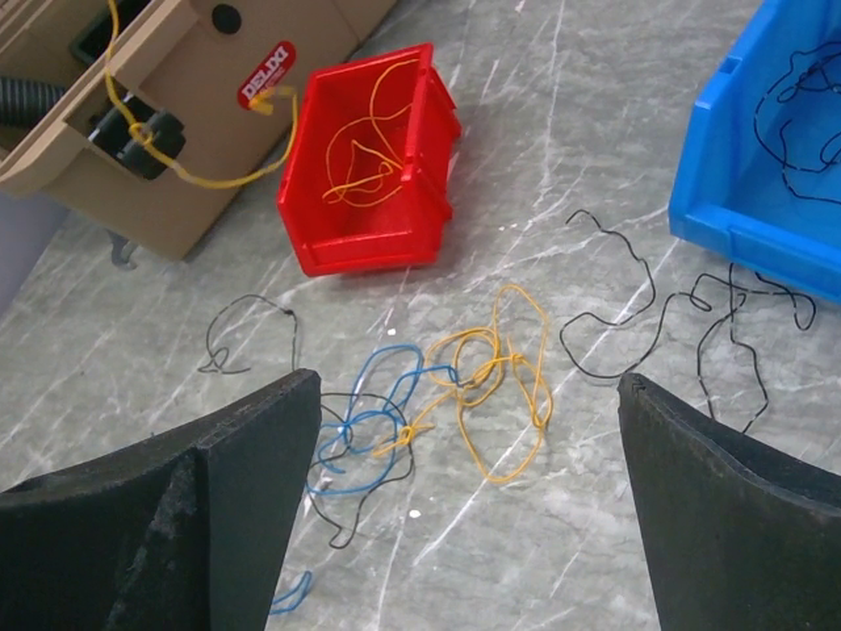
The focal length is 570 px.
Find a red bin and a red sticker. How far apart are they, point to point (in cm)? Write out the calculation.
Red bin: pixel (364, 207), depth ~ 52.0 cm
Red sticker: pixel (275, 66), depth ~ 55.0 cm
Offset in the image plane ~ 17.1 cm
Depth offset = 55.0 - 52.0 = 3.0 cm
Distance = sqrt(offset in the image plane**2 + depth offset**2) = sqrt(17.1**2 + 3.0**2) = 17.4 cm
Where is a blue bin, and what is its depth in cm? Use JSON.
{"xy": [762, 237], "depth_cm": 33.2}
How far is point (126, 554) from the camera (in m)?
0.070
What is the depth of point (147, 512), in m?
0.074
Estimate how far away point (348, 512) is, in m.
0.408
